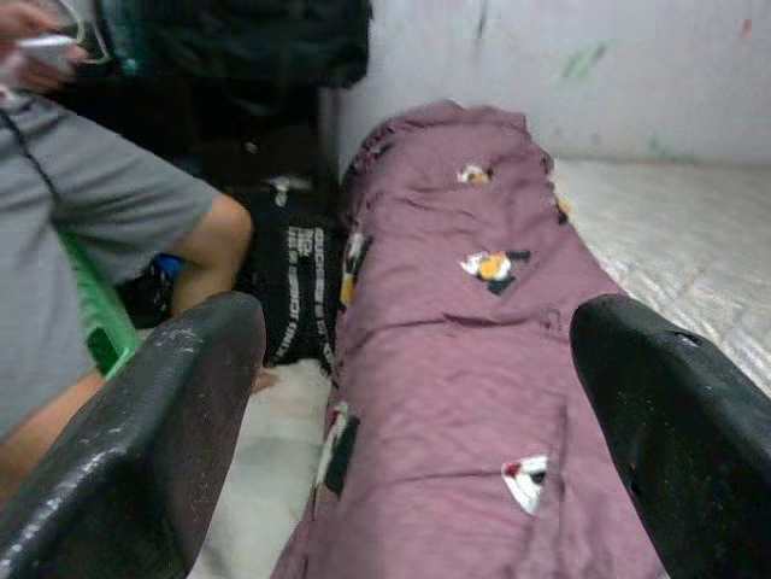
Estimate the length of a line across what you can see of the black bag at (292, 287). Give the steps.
Real size ≈ 43.0 cm
Edge pixels: (286, 187), (297, 360)
Size in pixels = √((297 - 286)² + (360 - 187)²) = 173 px
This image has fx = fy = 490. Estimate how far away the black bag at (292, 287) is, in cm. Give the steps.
Depth = focal length · real size / size in pixels = 490 · 43.0 / 173 = 121.8 cm
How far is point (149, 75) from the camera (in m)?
1.020
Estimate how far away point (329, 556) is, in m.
0.532
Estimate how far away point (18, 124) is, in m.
0.631
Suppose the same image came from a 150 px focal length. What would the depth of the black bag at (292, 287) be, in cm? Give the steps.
Depth = focal length · real size / size in pixels = 150 · 43.0 / 173 = 37.3 cm
